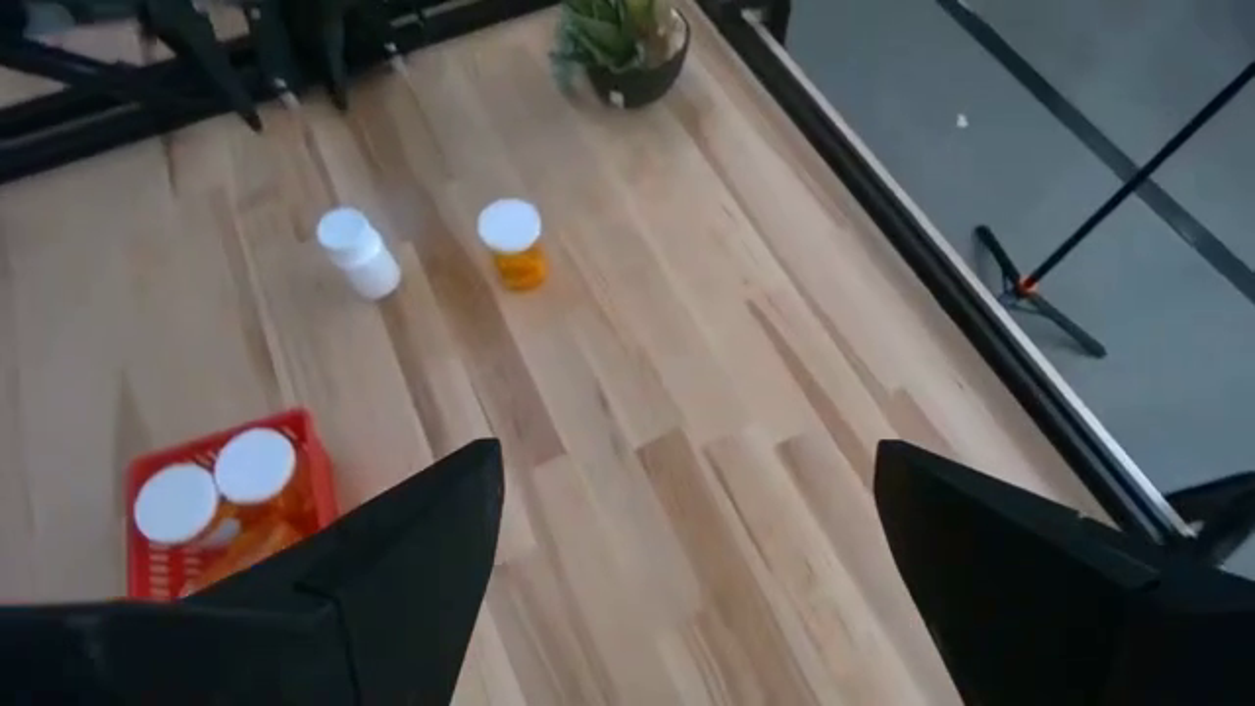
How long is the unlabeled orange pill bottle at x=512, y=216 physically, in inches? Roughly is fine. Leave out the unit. 3
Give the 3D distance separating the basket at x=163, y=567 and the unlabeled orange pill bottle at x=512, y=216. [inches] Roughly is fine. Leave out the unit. 12
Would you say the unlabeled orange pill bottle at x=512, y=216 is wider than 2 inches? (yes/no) No.
